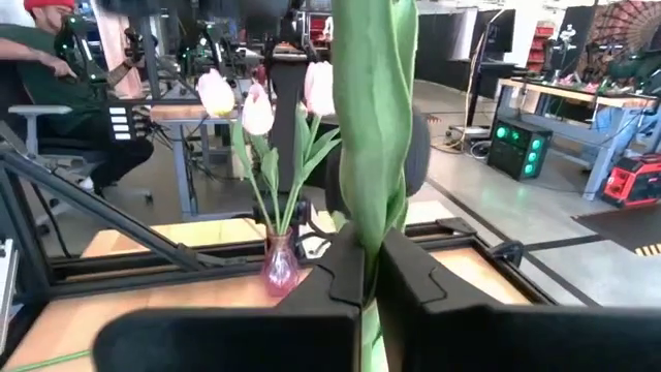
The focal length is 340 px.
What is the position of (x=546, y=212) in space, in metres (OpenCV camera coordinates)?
(1.696, 0.233, 2.589)

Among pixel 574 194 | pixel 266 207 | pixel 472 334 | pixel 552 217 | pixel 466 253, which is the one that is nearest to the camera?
pixel 472 334

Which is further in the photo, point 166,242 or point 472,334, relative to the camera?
point 166,242

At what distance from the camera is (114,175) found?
2.045 meters

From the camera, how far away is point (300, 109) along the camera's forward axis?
405 millimetres

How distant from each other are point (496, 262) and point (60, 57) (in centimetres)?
217.4

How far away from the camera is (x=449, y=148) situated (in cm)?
398.4

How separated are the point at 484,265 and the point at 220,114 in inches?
20.35

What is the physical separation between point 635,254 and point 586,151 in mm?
1272

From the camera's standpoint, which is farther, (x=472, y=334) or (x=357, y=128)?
(x=357, y=128)

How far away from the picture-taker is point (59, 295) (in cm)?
49.9

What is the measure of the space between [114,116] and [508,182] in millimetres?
3155

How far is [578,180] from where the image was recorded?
3168 millimetres

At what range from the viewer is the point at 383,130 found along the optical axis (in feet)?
0.280

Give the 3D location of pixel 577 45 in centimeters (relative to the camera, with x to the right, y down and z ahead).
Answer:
(234.9, -129.0, 313.1)

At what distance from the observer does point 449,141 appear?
4115 millimetres

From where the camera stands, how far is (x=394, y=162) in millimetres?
90
